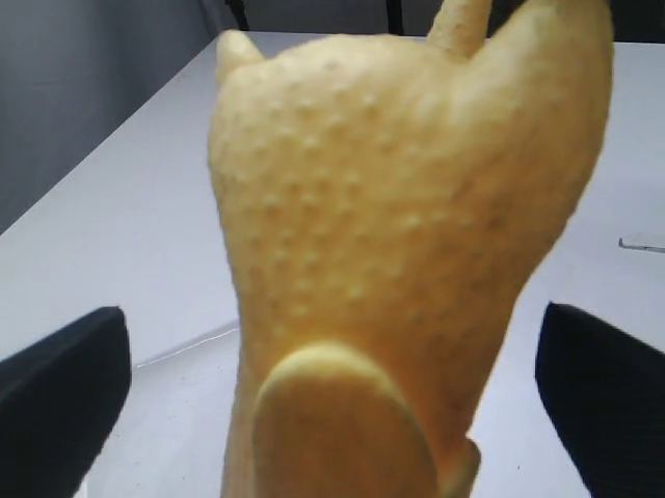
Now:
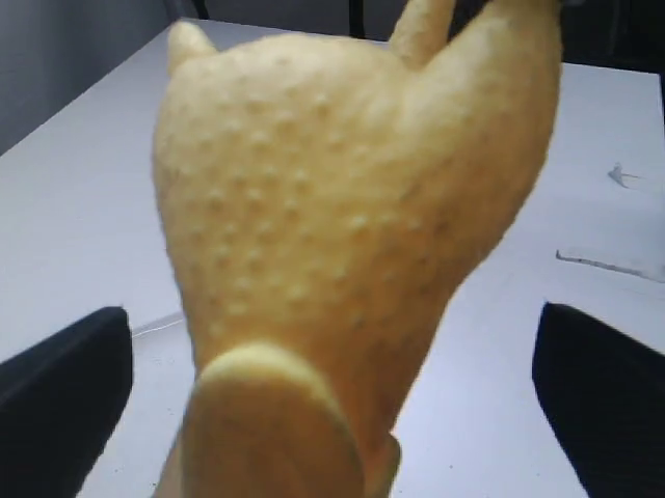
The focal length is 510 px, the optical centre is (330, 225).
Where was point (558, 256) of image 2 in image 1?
[621, 245]
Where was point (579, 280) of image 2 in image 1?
[647, 268]
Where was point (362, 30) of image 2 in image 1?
[401, 27]
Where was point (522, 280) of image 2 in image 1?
[584, 271]
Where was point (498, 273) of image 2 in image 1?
[558, 265]
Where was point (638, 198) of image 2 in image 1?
out of view
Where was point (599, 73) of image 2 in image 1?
[655, 49]
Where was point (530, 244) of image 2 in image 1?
[591, 233]
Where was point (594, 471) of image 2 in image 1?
on the gripper
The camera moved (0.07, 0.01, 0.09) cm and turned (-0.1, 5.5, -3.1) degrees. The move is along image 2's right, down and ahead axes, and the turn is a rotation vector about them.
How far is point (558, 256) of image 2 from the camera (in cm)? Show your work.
In image 1: (621, 245)
Lens distortion: small
Corrected for the turn = (621, 245) rotated by (0.1, -5.5, 3.1) degrees = (558, 257)
Shift in y = 257 - 256 = 1 px, too small to triangulate
Depth ~ 45.4 cm
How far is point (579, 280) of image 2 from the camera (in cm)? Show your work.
In image 1: (647, 268)
Lens distortion: small
Corrected for the turn = (647, 268) rotated by (0.1, -5.5, 3.1) degrees = (580, 280)
Shift in x = 580 - 579 = 1 px, too small to triangulate
Depth ~ 43.4 cm
